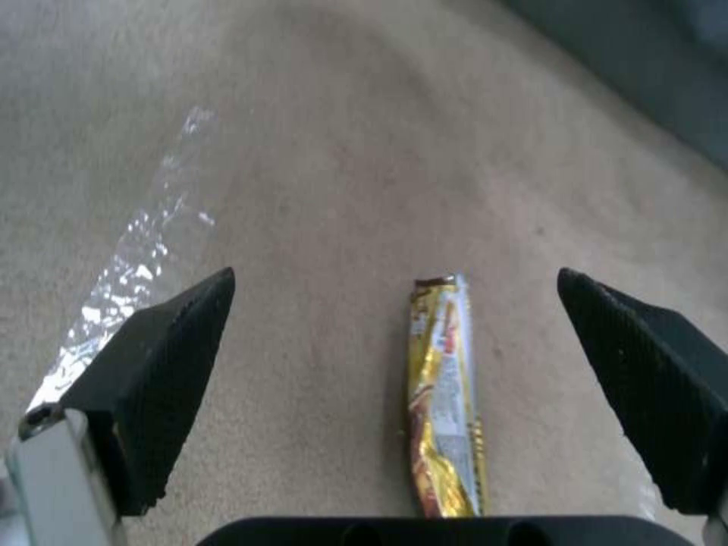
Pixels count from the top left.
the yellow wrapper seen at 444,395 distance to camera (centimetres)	22.8
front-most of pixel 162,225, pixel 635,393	pixel 635,393
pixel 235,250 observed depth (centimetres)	23.9
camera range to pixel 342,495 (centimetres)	20.5
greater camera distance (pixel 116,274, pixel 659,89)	pixel 659,89
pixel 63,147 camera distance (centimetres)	22.4
